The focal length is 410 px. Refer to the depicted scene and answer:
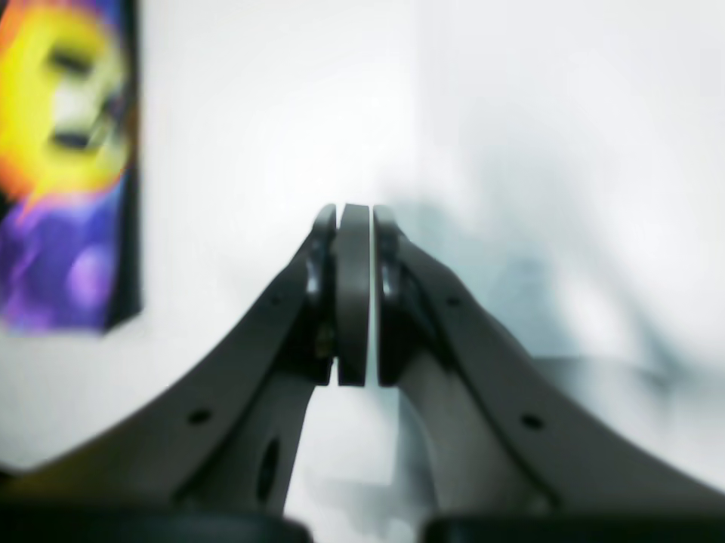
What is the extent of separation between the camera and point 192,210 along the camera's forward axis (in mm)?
209

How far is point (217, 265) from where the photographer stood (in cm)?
20.4

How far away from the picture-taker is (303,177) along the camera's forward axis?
181 mm

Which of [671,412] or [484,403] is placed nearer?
[484,403]

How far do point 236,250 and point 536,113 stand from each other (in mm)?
141

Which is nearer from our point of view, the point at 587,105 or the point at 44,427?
the point at 587,105

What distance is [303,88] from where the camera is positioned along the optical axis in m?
0.179

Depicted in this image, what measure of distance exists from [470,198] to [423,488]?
0.118 meters

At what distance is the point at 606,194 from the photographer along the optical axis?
0.446ft

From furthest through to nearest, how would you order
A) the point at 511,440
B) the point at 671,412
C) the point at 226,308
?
the point at 226,308
the point at 671,412
the point at 511,440

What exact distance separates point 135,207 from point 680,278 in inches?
9.72

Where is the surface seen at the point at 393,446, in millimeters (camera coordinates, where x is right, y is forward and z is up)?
(13, 173, -73)

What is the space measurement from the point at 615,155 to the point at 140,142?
223 millimetres

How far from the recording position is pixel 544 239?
14.4 centimetres

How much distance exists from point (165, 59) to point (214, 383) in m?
0.210

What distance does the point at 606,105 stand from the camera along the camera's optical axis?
0.441 ft

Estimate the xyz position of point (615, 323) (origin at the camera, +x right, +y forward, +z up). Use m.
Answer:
(0.084, 0.137, -0.017)

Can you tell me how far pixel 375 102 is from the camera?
0.541 feet

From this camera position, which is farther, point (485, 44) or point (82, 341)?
point (82, 341)

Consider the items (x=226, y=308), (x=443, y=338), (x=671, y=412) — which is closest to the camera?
(x=443, y=338)

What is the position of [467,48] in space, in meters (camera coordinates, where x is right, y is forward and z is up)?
(0.038, 0.149, 0.081)

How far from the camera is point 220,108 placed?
19.8cm

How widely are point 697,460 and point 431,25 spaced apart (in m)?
0.173
